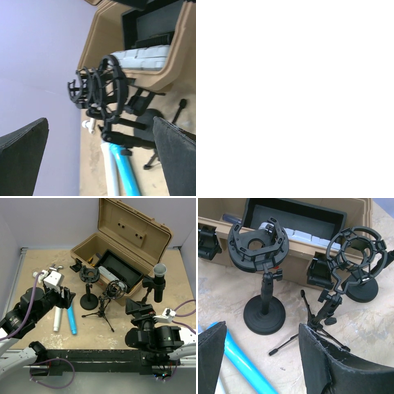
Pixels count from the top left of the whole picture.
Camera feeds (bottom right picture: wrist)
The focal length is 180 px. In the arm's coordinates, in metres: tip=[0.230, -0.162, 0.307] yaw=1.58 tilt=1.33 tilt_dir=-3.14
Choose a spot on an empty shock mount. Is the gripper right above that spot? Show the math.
Empty shock mount: at (257, 243)
Spot straight below the gripper: (261, 367)
Gap right in the image ≈ -0.015 m
Gap up in the image ≈ 0.221 m
Image right, in the arm's axes = (cos(yaw), sin(yaw)) = (cos(1.58), sin(1.58)) = (-0.009, 1.000)
Image up, in the arm's axes = (-sin(yaw), cos(yaw)) = (-1.000, -0.009)
Move = gap right * image right + gap up * image up = -0.015 * (-0.009, 1.000) + 0.221 * (-1.000, -0.009) = (-0.221, -0.017) m
New position = tip + move = (0.230, -0.162) + (-0.221, -0.017) = (0.009, -0.179) m
Length of the move = sqrt((-0.221)^2 + (-0.017)^2) = 0.222 m
Lined up (within 0.02 m)? 0.222 >= 0.02, so no
